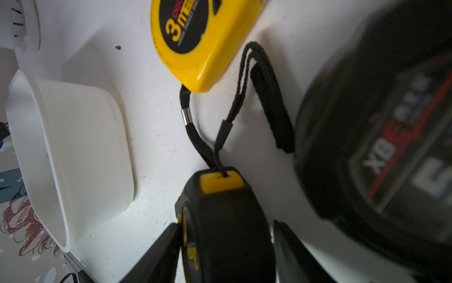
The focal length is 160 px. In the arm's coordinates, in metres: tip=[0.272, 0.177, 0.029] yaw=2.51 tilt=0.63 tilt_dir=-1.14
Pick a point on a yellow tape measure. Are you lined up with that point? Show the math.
Yellow tape measure: pixel (200, 30)
Going straight down, the gripper lands at: (227, 230)
Gap right in the picture ≈ -0.013 m
Gap up in the picture ≈ 0.103 m
Picture right, in the arm's axes = (cos(yaw), sin(yaw)) = (cos(2.51), sin(2.51)) = (-0.807, 0.590)
Picture up, in the arm's axes = (-sin(yaw), cos(yaw)) = (-0.590, -0.807)
Move = gap right * picture right + gap up * picture up = -0.013 * (-0.807, 0.590) + 0.103 * (-0.590, -0.807) = (-0.050, -0.091) m
Target = tip + move = (0.272, 0.177) + (-0.050, -0.091) = (0.222, 0.086) m
Distance to move = sqrt((-0.050)^2 + (-0.091)^2) = 0.104 m
Lined up (within 0.02 m)? 0.104 >= 0.02, so no
